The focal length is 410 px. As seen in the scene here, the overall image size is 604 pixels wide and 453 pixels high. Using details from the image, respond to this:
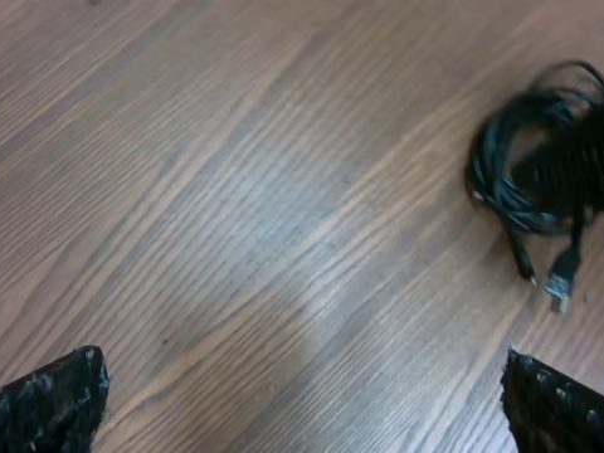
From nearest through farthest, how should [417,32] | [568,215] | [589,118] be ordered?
1. [589,118]
2. [568,215]
3. [417,32]

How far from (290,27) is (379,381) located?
303 millimetres

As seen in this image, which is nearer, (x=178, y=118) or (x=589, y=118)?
(x=589, y=118)

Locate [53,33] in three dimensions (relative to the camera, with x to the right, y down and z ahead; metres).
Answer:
(-0.203, -0.158, 0.337)

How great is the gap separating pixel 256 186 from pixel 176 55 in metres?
0.129

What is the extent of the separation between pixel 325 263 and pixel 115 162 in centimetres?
18.4

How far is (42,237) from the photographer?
312 millimetres

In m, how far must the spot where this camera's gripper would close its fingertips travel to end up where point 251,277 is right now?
0.228

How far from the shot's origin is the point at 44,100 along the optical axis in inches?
12.92

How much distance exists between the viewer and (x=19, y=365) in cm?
29.8

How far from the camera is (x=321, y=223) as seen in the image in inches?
12.97

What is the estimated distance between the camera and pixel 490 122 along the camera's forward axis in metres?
0.344

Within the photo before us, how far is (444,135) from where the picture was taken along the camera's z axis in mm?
348

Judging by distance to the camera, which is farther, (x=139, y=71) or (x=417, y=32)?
(x=417, y=32)

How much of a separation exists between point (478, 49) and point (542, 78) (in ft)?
0.212

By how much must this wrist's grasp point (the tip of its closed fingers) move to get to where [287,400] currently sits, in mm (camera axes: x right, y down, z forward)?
(-12, 97, 212)

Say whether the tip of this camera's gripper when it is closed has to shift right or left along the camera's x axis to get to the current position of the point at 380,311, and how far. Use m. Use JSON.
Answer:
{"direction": "right", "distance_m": 0.061}

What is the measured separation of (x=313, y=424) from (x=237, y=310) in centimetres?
10.4

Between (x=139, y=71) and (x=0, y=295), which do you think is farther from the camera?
(x=139, y=71)

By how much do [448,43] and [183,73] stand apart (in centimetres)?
23.4

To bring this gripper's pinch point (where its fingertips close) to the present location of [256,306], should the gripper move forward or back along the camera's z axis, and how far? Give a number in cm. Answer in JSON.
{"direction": "forward", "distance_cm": 22.1}

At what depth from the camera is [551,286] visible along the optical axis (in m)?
0.334

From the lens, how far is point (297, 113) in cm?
34.2

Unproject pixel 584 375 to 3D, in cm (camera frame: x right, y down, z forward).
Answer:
(23.2, 12.2, 32.6)

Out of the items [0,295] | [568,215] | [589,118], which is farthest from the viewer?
[568,215]

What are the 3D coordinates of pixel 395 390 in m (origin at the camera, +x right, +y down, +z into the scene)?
(0.073, 0.127, 0.314)

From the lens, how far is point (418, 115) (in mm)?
349
